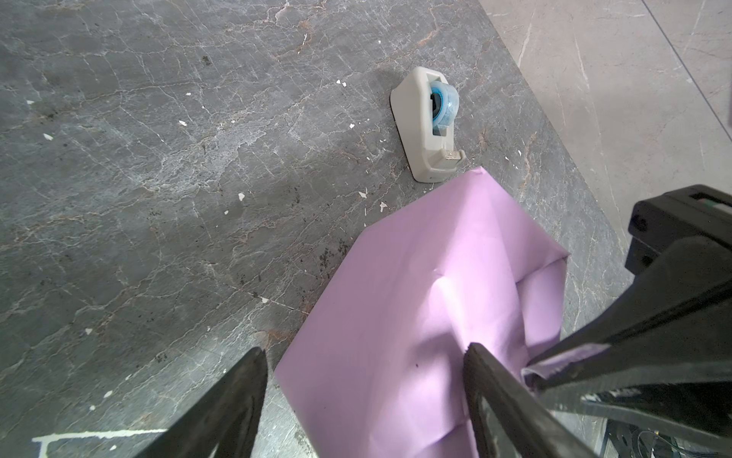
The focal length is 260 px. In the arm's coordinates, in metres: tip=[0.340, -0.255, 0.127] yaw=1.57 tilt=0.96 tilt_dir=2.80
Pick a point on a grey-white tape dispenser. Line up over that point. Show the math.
Grey-white tape dispenser: pixel (420, 126)
Spot straight below the gripper: (363, 365)
Offset right in the image ≈ 0.108 m
Offset up in the image ≈ 0.208 m
Image right, in the arm's axes = (cos(yaw), sin(yaw)) = (cos(1.57), sin(1.57)) = (0.001, 1.000)
Image up, in the arm's axes = (-sin(yaw), cos(yaw)) = (-1.000, 0.001)
Move = offset right * image right + offset up * image up = 0.108 * (0.001, 1.000) + 0.208 * (-1.000, 0.001) = (-0.208, 0.108) m
Target = tip + move = (0.340, -0.255) + (-0.208, 0.108) = (0.132, -0.147) m
Distance to move = sqrt((-0.208)^2 + 0.108^2) = 0.234 m
Lined up before moving (within 0.02 m)? 0.234 >= 0.02, so no
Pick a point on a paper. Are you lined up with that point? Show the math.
Paper: pixel (396, 297)
Spot straight below the gripper: (363, 365)
Offset right in the image ≈ 0.015 m
Offset up in the image ≈ 0.023 m
Image right, in the arm's axes = (cos(yaw), sin(yaw)) = (cos(1.57), sin(1.57)) = (0.001, 1.000)
Image up, in the arm's axes = (-sin(yaw), cos(yaw)) = (-1.000, 0.001)
Move = offset right * image right + offset up * image up = 0.015 * (0.001, 1.000) + 0.023 * (-1.000, 0.001) = (-0.023, 0.015) m
Target = tip + move = (0.340, -0.255) + (-0.023, 0.015) = (0.317, -0.240) m
Distance to move = sqrt((-0.023)^2 + 0.015^2) = 0.027 m
Lined up (within 0.02 m)? 0.027 >= 0.02, so no
